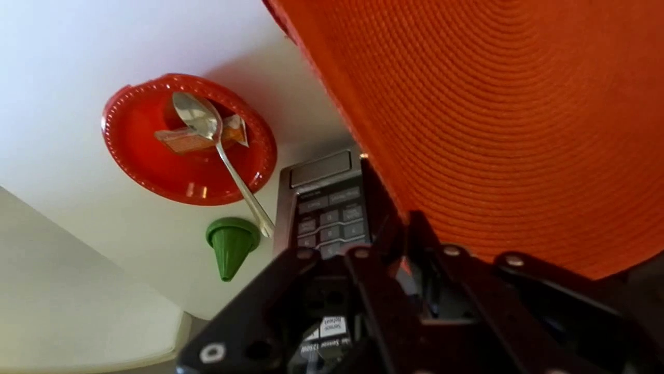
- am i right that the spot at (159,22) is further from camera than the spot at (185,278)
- No
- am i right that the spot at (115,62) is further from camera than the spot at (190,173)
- No
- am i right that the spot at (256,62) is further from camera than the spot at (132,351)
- No
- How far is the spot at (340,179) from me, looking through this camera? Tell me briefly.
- Roughly 348 millimeters.
